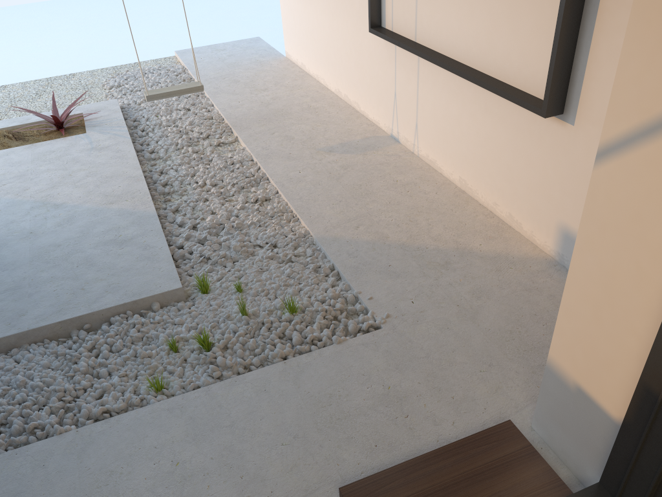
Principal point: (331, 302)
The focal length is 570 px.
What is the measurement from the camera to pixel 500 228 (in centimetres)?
337

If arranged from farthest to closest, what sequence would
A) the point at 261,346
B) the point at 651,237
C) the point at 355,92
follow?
the point at 355,92 → the point at 261,346 → the point at 651,237

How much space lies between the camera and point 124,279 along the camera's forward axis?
10.2ft

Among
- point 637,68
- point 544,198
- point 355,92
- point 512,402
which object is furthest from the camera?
point 355,92

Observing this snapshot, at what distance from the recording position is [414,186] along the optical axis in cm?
385

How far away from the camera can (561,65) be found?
2569 mm

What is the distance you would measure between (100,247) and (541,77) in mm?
2581

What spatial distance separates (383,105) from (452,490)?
3.38 meters

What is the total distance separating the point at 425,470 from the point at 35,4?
15915mm

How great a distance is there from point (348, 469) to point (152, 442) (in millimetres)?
799

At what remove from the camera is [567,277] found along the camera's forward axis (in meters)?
1.79

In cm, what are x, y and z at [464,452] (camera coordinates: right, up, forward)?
(48, -54, 205)

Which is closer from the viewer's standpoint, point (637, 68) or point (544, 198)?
point (637, 68)

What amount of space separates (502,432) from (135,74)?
5.91 m

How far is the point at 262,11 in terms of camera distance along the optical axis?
11.5 metres

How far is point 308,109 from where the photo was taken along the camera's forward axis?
16.7 ft

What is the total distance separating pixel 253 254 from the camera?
134 inches

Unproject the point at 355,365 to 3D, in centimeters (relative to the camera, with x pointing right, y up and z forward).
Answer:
(11, -28, 257)

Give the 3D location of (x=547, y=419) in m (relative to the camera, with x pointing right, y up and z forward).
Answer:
(0.81, -0.44, 2.12)

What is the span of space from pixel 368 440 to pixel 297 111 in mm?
3646

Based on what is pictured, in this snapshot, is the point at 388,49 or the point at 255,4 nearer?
the point at 388,49

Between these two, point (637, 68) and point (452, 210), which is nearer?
point (637, 68)

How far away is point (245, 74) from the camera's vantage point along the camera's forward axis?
6.04 m
